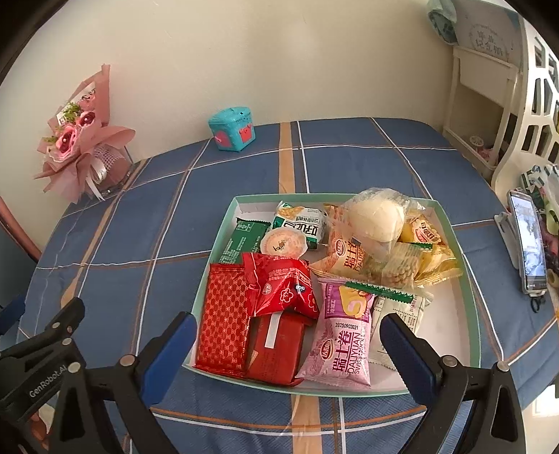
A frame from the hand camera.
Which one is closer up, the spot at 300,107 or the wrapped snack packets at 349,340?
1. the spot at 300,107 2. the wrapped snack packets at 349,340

2

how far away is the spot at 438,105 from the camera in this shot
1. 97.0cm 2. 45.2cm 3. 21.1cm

2

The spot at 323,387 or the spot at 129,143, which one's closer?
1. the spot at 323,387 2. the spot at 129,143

1

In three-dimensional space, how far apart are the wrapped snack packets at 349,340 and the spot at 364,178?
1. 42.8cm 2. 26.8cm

2

